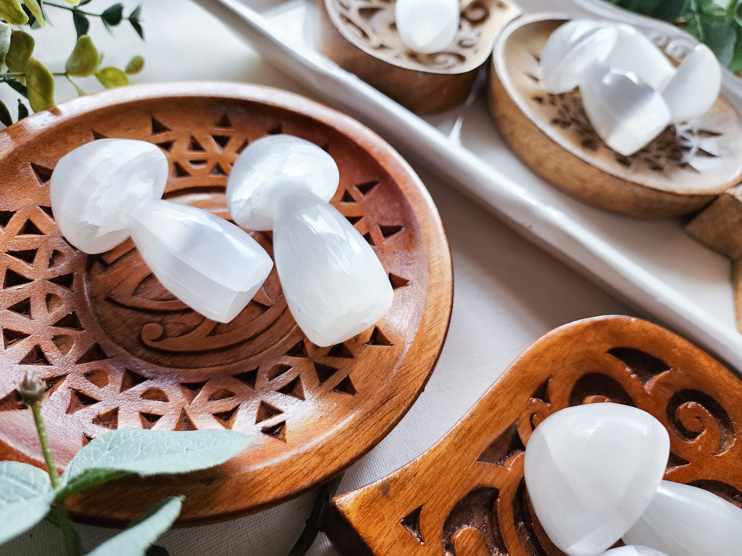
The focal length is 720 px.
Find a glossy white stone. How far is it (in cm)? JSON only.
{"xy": [154, 226], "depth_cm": 21.2}
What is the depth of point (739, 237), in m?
0.278
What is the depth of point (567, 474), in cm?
18.2
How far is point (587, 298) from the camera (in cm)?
28.4
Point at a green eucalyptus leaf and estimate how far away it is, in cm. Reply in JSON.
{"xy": [149, 455], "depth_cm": 15.5}
